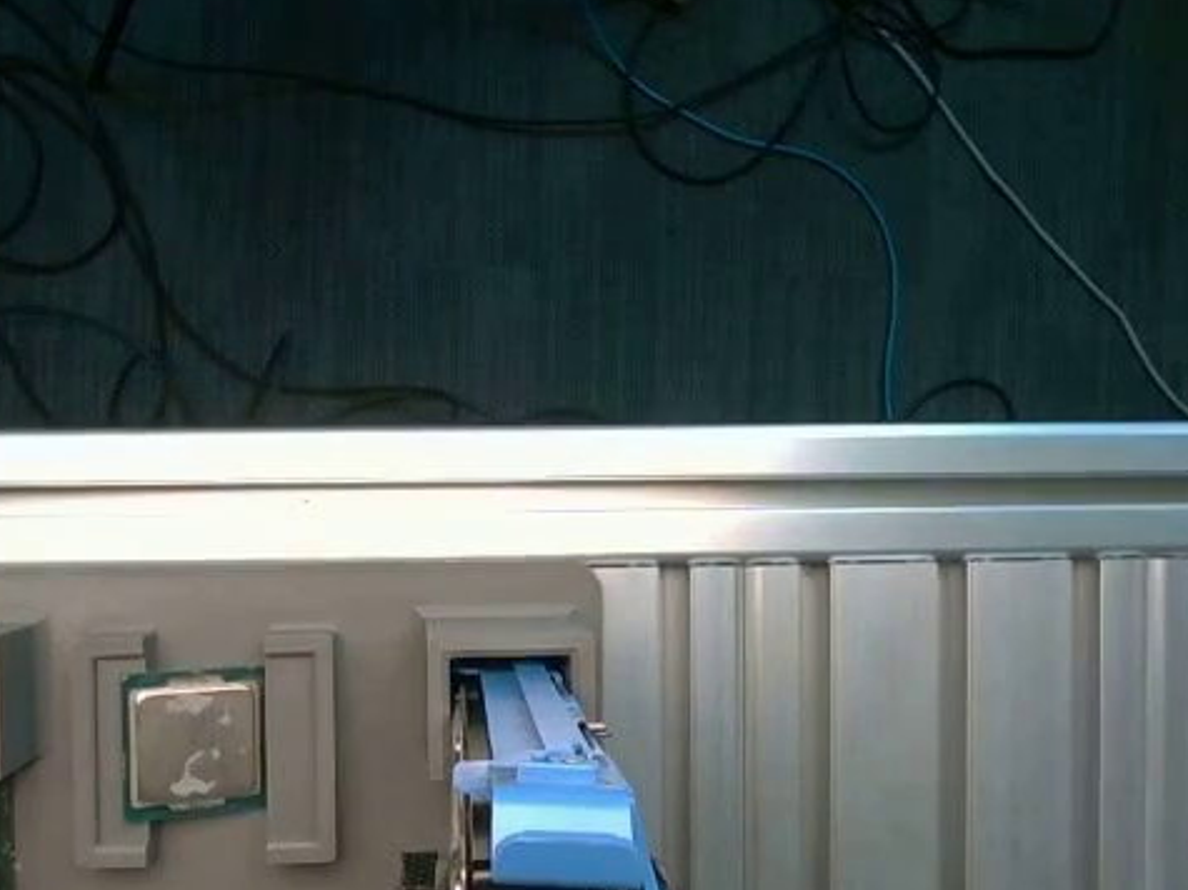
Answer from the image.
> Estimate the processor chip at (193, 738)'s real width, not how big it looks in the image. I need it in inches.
1.4 inches
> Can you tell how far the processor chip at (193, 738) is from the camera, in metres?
0.251 metres
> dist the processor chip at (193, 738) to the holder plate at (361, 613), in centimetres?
5.3 centimetres
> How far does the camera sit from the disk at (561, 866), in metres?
0.115 metres
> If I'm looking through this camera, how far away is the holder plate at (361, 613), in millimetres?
260 millimetres
